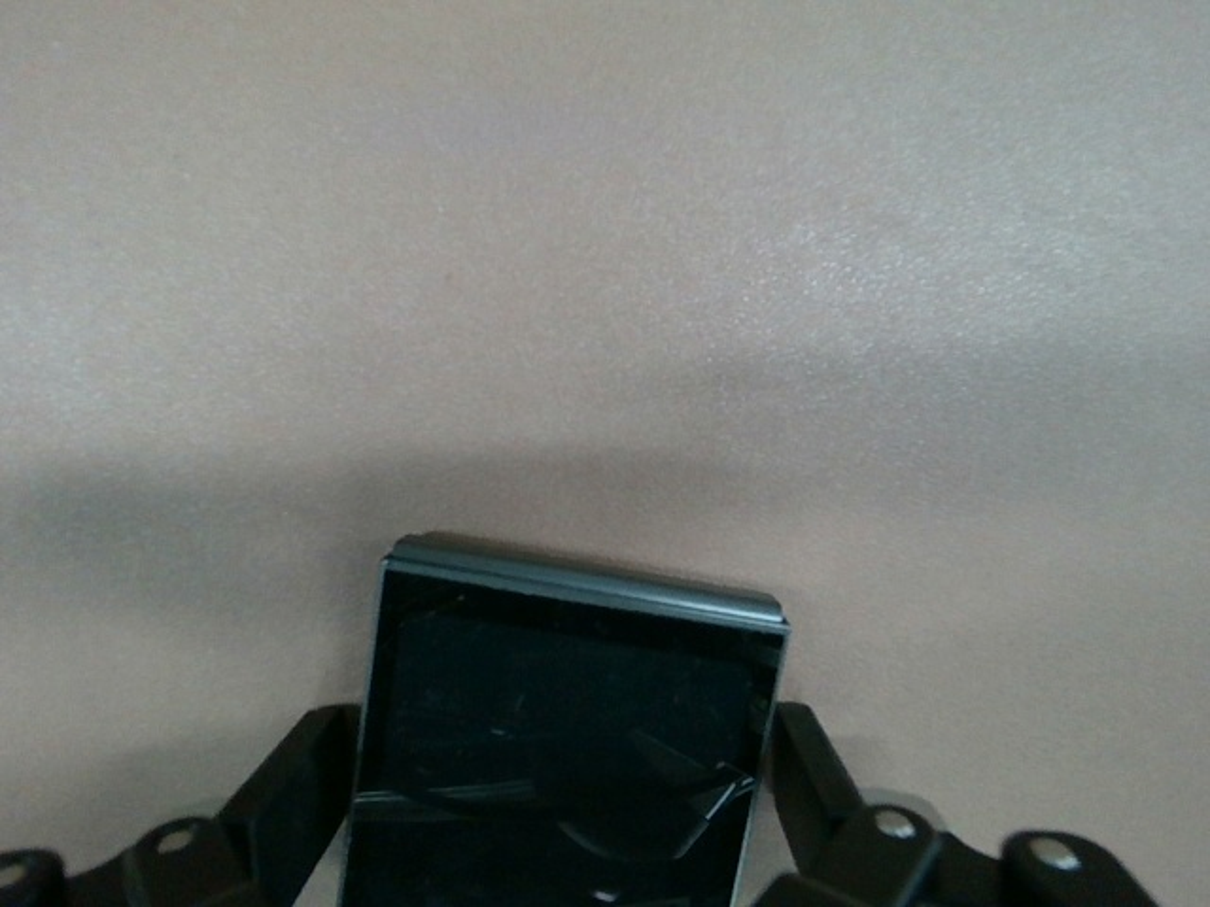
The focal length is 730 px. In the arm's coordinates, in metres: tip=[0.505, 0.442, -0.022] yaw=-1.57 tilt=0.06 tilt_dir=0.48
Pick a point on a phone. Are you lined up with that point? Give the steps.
Phone: at (566, 739)
Going straight down, the gripper lands at: (561, 722)
Offset right in the image ≈ 0.004 m
Offset up in the image ≈ 0.012 m (as if seen from straight overhead; perspective puts the point's pixel below the landing spot)
Image right, in the arm's axes = (cos(yaw), sin(yaw)) = (cos(-1.57), sin(-1.57)) = (0.001, -1.000)
Image up, in the arm's axes = (-sin(yaw), cos(yaw)) = (1.000, 0.001)
Move = offset right × image right + offset up × image up = 0.004 × (0.001, -1.000) + 0.012 × (1.000, 0.001) = (0.012, -0.004) m
Goal = tip + move = (0.505, 0.442) + (0.012, -0.004) = (0.517, 0.438) m
Length of the move = √(0.012² + (-0.004)²) = 0.013 m
Lined up (within 0.02 m)? 0.013 < 0.02, so yes
